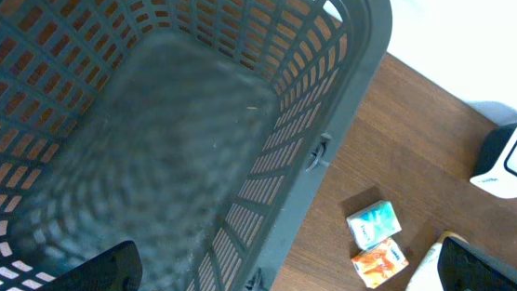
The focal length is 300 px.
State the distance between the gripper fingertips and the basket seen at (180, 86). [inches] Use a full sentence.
Distance from the claw tips to the basket seen at (180, 86) is estimated at 15.9 inches.

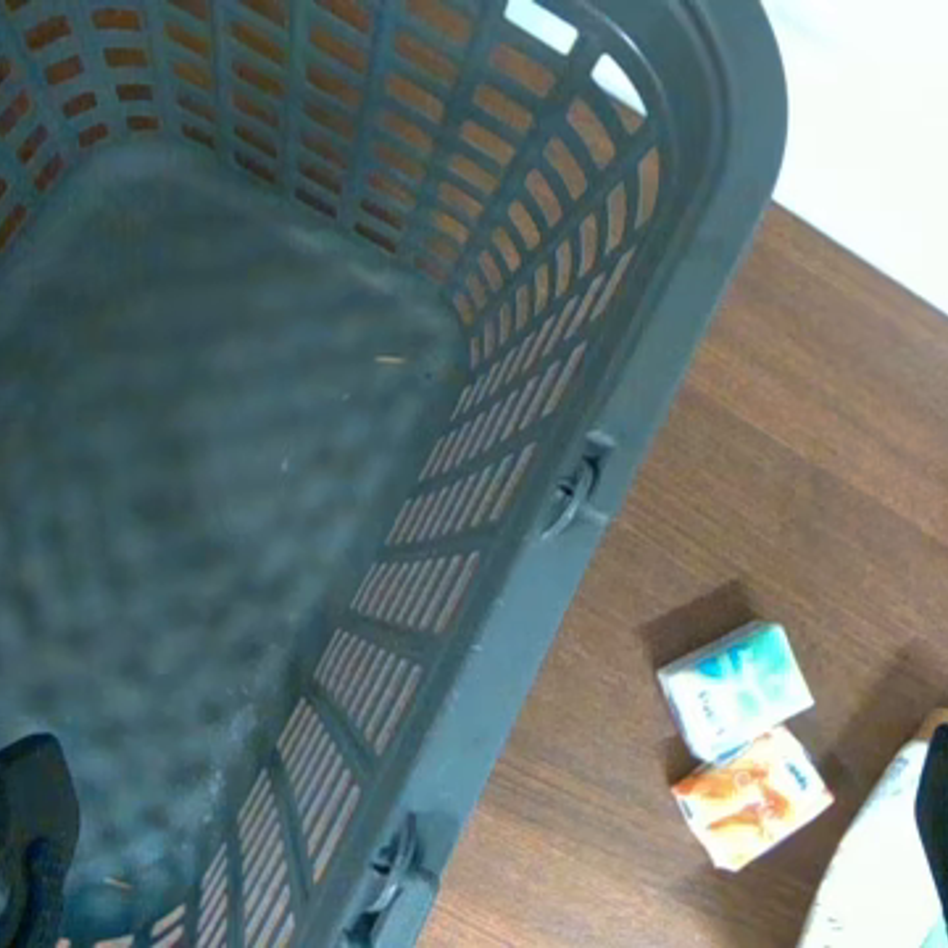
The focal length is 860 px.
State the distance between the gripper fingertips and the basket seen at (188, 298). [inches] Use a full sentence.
Distance from the claw tips to the basket seen at (188, 298) is estimated at 15.9 inches.

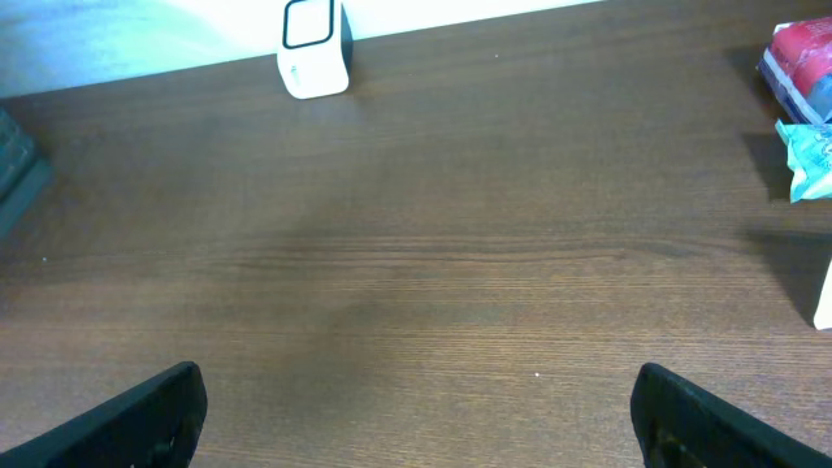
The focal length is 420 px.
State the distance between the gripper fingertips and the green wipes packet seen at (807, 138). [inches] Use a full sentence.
Distance from the claw tips to the green wipes packet seen at (807, 138) is estimated at 16.4 inches.

